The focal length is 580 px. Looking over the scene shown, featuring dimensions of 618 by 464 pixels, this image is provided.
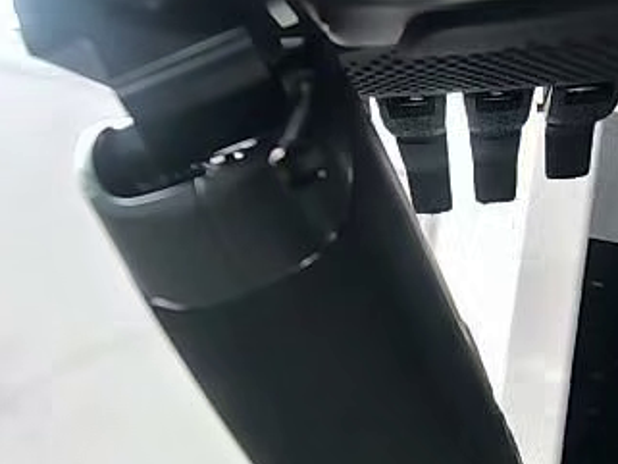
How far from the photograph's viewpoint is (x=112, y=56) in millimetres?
57

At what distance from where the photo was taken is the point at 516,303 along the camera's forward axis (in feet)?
0.990

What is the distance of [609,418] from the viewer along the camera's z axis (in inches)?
12.69

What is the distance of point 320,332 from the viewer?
0.061 meters

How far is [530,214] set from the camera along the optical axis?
1.007 ft

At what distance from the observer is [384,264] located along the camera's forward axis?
0.061m

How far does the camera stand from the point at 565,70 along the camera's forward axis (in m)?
0.076

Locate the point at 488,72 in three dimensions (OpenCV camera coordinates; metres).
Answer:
(0.025, -0.023, 0.079)

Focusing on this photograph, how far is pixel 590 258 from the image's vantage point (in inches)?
13.12

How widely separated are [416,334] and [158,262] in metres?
0.027

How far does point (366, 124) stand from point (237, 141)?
0.046 ft

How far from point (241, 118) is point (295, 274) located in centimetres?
1.6

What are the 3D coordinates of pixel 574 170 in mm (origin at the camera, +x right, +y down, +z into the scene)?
(72, -17, 149)

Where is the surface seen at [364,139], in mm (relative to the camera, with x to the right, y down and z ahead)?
(6, -10, 61)

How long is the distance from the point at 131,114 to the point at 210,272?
1.7 centimetres

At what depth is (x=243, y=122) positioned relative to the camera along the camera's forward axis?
58 millimetres

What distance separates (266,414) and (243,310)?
0.014 meters

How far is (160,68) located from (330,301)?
0.027 meters
